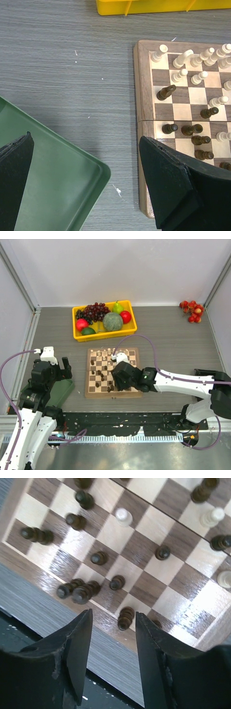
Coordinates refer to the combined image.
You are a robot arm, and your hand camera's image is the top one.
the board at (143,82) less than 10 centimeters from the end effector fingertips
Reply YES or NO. NO.
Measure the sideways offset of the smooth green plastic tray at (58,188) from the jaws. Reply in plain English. Around 4.7 centimeters left.
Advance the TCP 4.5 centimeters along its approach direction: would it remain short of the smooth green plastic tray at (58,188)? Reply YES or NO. NO.
